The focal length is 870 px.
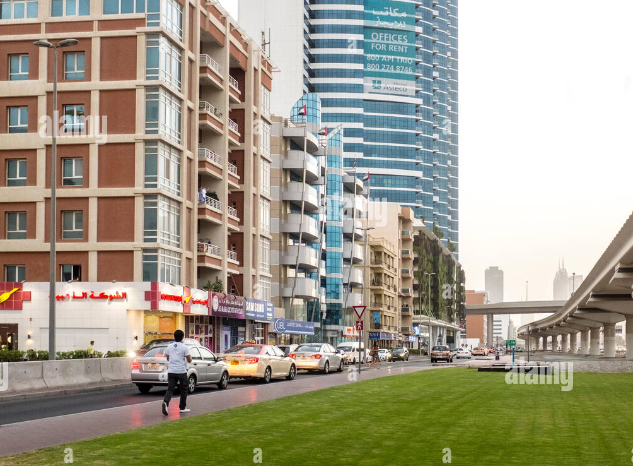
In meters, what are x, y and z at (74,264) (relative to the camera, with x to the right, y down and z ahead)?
(-14.09, 1.86, 51.19)

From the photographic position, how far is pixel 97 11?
52.3 metres

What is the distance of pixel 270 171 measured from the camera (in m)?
78.5

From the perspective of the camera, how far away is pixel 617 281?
52.8 m

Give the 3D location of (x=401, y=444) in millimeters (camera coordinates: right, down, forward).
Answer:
(1229, 3035, 12445)

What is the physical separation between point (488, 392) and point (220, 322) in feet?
128

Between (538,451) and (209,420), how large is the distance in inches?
273

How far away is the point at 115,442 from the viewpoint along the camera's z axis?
12714mm

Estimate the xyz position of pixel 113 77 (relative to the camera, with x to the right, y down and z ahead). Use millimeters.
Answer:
(-11990, -9174, 51931)

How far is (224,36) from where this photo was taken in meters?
63.7

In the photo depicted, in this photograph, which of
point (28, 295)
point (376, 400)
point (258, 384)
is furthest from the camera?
point (28, 295)

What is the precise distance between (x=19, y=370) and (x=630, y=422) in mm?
18706

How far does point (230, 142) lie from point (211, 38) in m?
7.95

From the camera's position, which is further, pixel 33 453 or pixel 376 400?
pixel 376 400

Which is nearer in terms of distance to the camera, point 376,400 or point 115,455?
point 115,455

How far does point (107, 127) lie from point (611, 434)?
42545 mm

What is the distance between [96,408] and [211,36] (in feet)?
144

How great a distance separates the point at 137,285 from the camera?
49.6 metres

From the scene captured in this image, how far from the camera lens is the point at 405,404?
65.8ft

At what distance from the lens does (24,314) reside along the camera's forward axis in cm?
4996

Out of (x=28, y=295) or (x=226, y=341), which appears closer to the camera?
(x=28, y=295)

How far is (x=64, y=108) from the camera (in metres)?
52.3

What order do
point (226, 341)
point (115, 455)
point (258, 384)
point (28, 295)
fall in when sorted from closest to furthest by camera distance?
point (115, 455)
point (258, 384)
point (28, 295)
point (226, 341)
